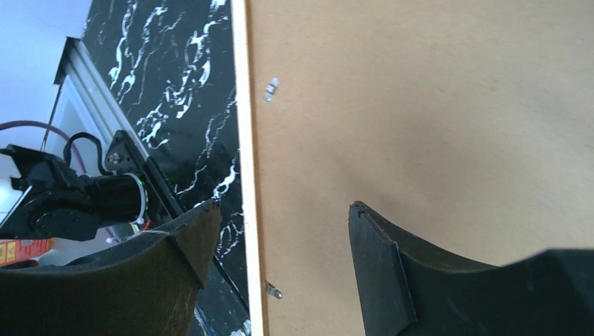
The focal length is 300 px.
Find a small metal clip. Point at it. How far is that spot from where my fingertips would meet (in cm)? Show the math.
Where the fingertips would meet: at (281, 207), depth ≈ 14.9 cm
Small metal clip: at (271, 87), depth ≈ 26.0 cm
Forward = object depth - fingertip depth = 26.0 - 14.9 = 11.1 cm
Right of the fingertips ≈ -1.5 cm
Down from the fingertips ≈ -8.9 cm
Distance = √(forward² + right² + down²) = √(11.1² + (-1.5)² + (-8.9)²) = 14.3 cm
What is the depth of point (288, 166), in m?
0.255
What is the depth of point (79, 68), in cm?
48.6
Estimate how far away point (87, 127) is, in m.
0.480
